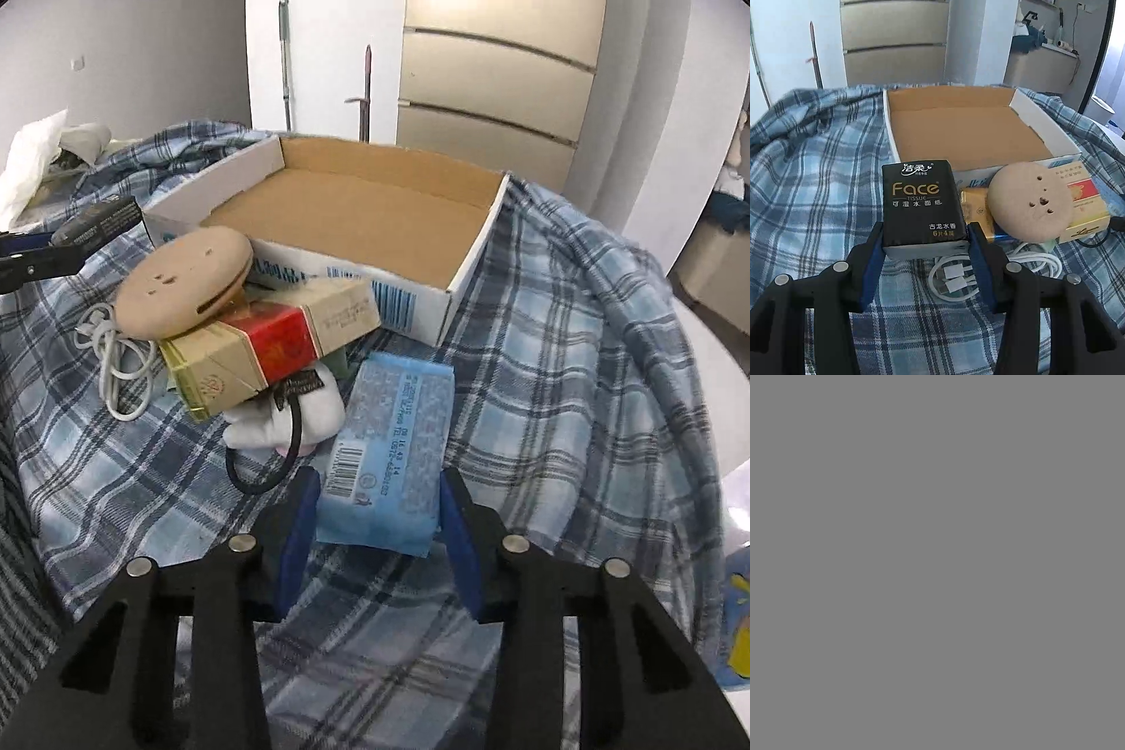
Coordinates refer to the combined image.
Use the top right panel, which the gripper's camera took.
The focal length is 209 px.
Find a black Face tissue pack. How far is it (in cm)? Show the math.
Position in the image: (920, 203)
Endpoints: (883, 213), (960, 205)
Size in the image = sqrt((960 - 883)^2 + (213 - 205)^2) = 77 px
Real size ≈ 4.6 cm
Distance = focal length * real size / size in the image = 209 * 4.6 / 77 = 12.5 cm
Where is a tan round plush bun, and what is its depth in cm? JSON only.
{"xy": [1030, 203], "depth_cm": 16.1}
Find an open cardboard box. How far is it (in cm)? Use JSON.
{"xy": [971, 135], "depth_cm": 29.6}
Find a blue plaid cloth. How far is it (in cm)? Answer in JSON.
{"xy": [792, 188], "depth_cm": 21.2}
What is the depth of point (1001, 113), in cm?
34.8
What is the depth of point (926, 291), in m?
0.144
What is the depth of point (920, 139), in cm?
28.1
